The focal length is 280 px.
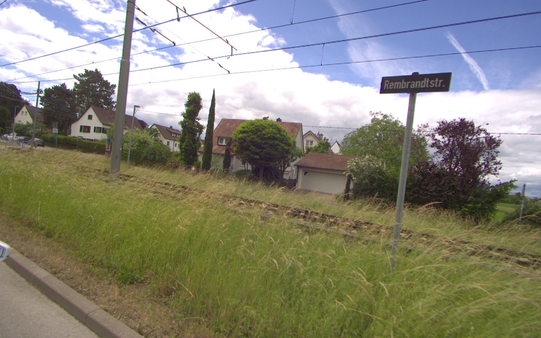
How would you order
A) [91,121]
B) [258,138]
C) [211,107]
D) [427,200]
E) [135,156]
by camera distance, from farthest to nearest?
[91,121] > [135,156] > [211,107] > [258,138] > [427,200]

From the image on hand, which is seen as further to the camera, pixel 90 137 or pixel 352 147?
pixel 90 137

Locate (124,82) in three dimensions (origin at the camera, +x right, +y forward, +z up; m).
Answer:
(-4.64, 8.78, 2.85)

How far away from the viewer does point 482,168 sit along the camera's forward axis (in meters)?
16.3

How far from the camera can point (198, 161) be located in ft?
124

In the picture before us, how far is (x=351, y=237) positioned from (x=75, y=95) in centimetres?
9345

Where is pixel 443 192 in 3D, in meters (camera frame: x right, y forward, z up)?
(10.55, 17.03, -0.93)

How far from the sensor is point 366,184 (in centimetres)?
1999

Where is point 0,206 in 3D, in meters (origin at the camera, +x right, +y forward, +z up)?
(-5.52, 5.67, -0.59)

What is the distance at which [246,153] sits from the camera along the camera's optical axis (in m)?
24.2

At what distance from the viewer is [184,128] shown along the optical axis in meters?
30.7

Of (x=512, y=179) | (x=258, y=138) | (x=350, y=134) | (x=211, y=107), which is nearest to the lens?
(x=512, y=179)

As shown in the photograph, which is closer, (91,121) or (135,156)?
(135,156)

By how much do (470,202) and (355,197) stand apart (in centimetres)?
717

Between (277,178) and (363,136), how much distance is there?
48.8ft

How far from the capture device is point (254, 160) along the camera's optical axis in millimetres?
25009

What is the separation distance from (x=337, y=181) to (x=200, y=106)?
1697 centimetres

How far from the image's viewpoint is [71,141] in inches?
2086

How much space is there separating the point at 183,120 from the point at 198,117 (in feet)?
6.18

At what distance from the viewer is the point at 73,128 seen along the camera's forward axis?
2518 inches

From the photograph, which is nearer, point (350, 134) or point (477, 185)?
point (477, 185)

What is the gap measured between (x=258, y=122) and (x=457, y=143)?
14582 mm

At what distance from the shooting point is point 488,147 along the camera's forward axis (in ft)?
53.1
